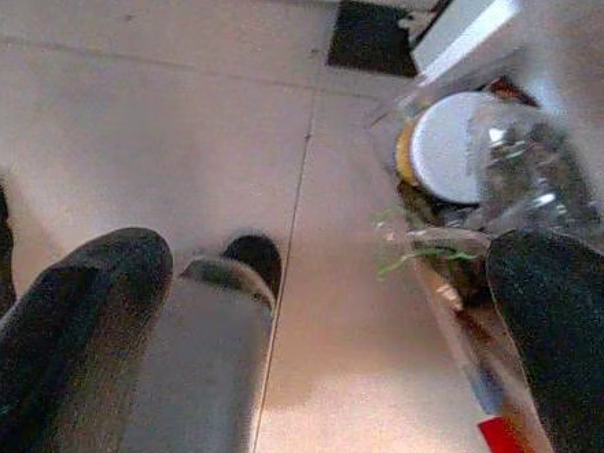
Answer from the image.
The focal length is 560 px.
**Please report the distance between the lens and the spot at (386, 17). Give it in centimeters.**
It's 54.1 centimeters away.

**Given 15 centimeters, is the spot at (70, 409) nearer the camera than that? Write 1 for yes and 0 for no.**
1

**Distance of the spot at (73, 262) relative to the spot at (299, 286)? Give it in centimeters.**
Around 54.2 centimeters, point to point.

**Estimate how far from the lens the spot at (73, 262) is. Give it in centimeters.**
Somewhere near 8.0 centimeters.

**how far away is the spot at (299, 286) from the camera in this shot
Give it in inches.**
Depth: 24.3 inches.

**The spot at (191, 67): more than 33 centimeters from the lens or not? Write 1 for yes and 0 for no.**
1

